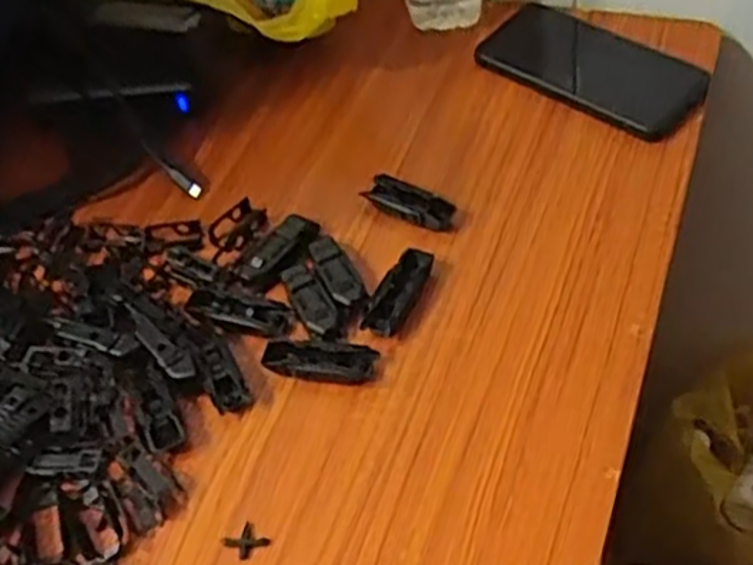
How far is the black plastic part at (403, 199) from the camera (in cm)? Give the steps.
Edges: (364, 190), (455, 226)
Actual span ≈ 6.5 cm
Apparent span = √((455 - 364)² + (226 - 190)²) = 98 px
Focal length ≈ 860 px
Distance from the camera = focal length · actual span / apparent span = 860 · 6.5 / 98 = 57.0 cm
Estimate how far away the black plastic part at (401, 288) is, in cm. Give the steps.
Edges: (425, 251), (373, 334)
Actual span ≈ 6.0 cm
Apparent span = √((425 - 373)² + (334 - 251)²) = 98 px
Distance from the camera = focal length · actual span / apparent span = 860 · 6.0 / 98 = 52.7 cm
